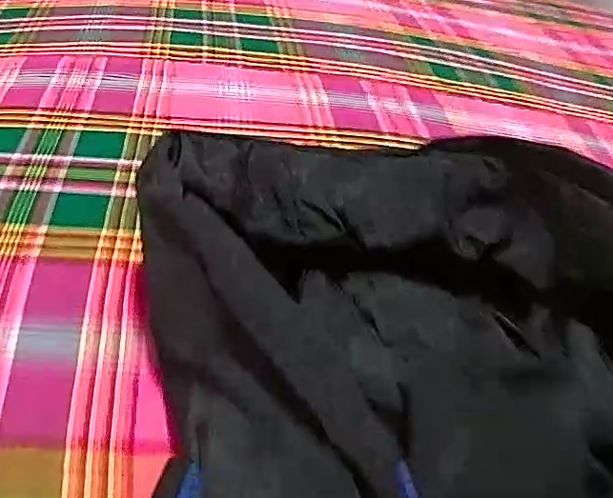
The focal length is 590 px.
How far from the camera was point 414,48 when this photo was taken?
2.084 feet

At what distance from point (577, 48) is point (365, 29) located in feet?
1.16

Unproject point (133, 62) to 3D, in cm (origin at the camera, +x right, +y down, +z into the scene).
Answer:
(-15.4, -17.3, 49.9)

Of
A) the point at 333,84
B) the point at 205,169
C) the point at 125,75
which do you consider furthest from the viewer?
the point at 333,84

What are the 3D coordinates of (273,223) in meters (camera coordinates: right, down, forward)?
(-0.016, -0.012, 0.281)

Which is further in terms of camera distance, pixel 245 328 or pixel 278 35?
pixel 278 35

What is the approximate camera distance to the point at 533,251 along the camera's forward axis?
11.76 inches

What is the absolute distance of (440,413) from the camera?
8.83 inches

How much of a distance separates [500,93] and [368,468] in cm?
50.1

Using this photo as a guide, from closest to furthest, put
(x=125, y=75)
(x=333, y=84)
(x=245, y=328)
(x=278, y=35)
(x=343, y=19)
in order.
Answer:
(x=245, y=328) < (x=125, y=75) < (x=333, y=84) < (x=278, y=35) < (x=343, y=19)

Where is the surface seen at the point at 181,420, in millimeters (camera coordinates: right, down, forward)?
(-52, 70, 231)

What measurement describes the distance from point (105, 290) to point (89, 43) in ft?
1.07

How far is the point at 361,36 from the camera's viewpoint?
628 millimetres

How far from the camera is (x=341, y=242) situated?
11.59 inches

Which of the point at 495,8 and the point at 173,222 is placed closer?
the point at 173,222

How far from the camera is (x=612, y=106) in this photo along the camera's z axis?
25.26 inches

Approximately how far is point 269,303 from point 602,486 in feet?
0.53

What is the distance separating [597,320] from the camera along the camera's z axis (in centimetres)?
27.9

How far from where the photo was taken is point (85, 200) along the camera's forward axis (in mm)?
350

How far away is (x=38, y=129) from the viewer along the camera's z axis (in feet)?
1.31

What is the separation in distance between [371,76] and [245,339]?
1.314ft

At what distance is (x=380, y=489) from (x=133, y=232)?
215mm

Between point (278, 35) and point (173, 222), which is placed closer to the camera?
point (173, 222)
